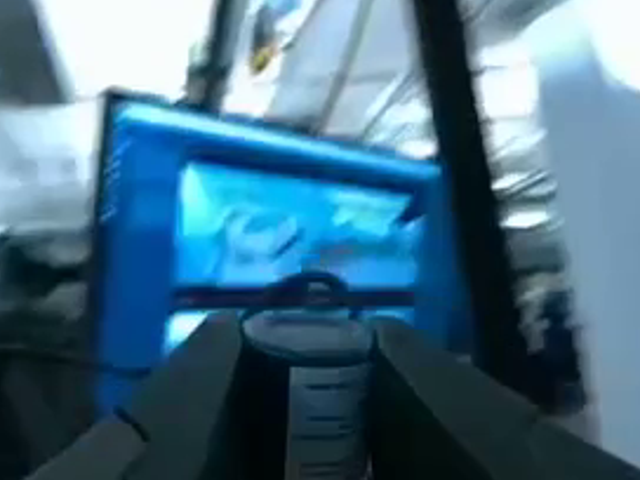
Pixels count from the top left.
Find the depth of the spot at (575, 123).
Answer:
About 3.74 meters.
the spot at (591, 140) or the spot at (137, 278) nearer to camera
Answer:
The spot at (137, 278).
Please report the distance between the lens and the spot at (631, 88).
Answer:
About 3.69 meters.
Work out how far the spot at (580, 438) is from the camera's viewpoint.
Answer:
About 0.07 meters.
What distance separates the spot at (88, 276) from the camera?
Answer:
About 0.77 meters.
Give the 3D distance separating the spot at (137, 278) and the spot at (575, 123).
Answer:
About 3.30 meters.
